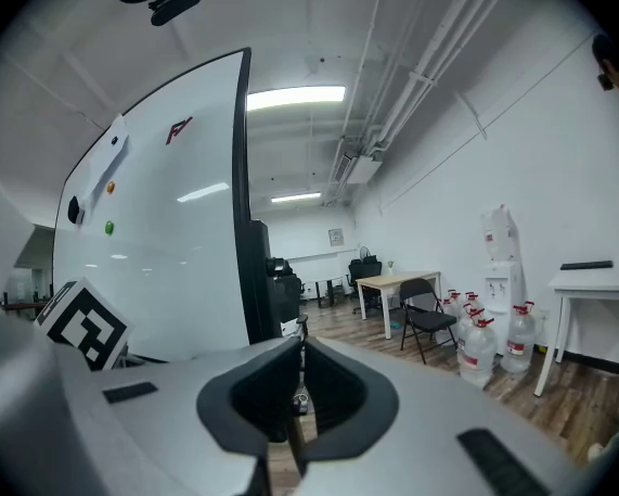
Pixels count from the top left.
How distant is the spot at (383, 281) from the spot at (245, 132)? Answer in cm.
I get 253.6 centimeters.
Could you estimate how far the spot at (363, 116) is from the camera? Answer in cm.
228.1 centimeters from the camera.
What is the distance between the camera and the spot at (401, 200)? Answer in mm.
I'd estimate 2790 millimeters.
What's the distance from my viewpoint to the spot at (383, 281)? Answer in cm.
Approximately 234.2 centimeters.
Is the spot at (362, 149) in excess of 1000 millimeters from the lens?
Yes.
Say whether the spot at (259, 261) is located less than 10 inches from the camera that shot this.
Yes.
